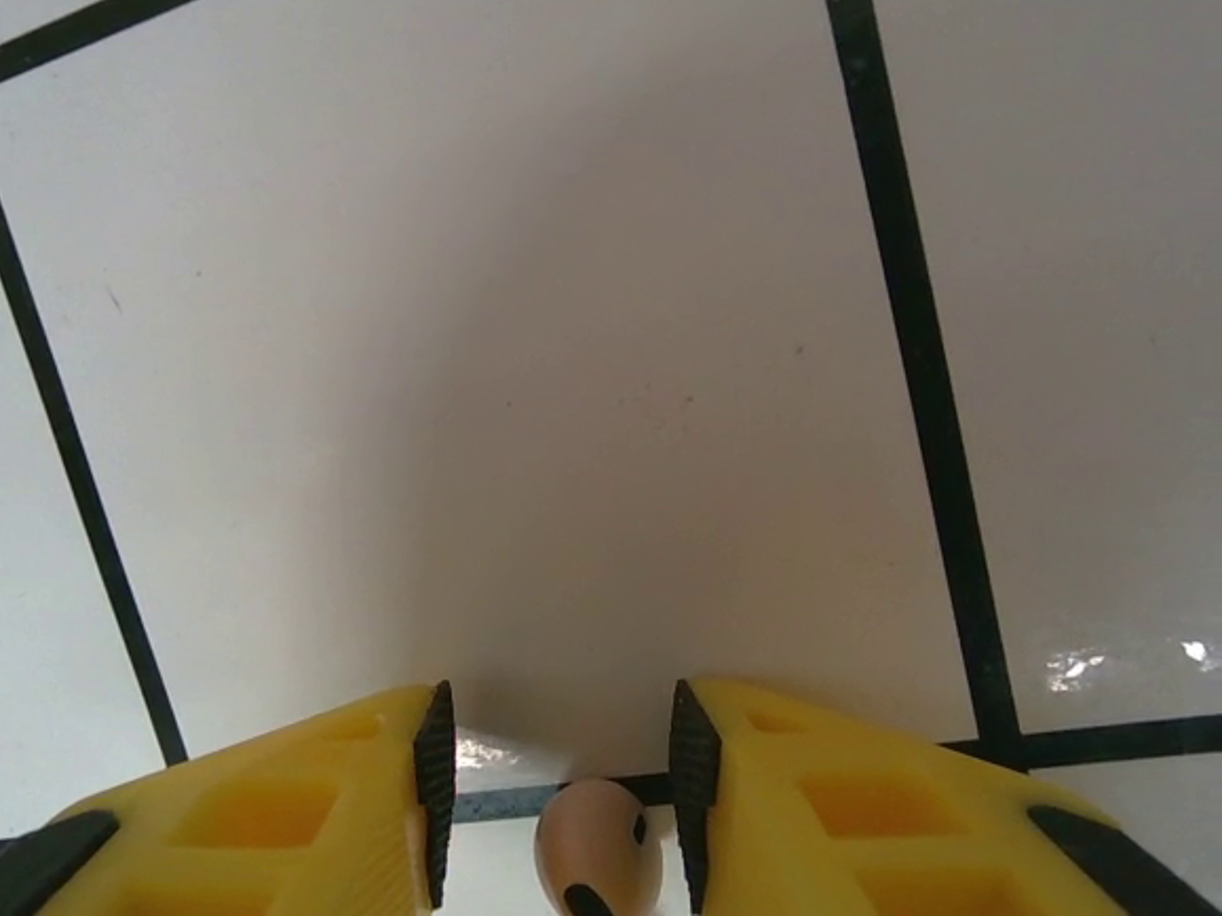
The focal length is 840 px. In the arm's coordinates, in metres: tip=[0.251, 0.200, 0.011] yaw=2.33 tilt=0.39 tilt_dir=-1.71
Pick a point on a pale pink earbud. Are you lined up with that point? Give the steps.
Pale pink earbud: pixel (598, 851)
Going straight down, the gripper lands at: (569, 714)
Error right in the picture ≈ 0.005 m
Error up in the picture ≈ -0.011 m
Picture right, in the arm's axes = (cos(yaw), sin(yaw)) = (cos(2.33), sin(2.33)) = (-0.688, 0.725)
Picture up, in the arm's axes = (-sin(yaw), cos(yaw)) = (-0.725, -0.688)
Move = error right * picture right + error up * picture up = 0.005 * (-0.688, 0.725) + (-0.011) * (-0.725, -0.688) = (0.005, 0.011) m
New position = tip + move = (0.251, 0.200) + (0.005, 0.011) = (0.256, 0.211) m
Distance to move = sqrt(0.005^2 + 0.011^2) = 0.012 m
Lined up (within 0.02 m)? 0.012 < 0.02, so yes
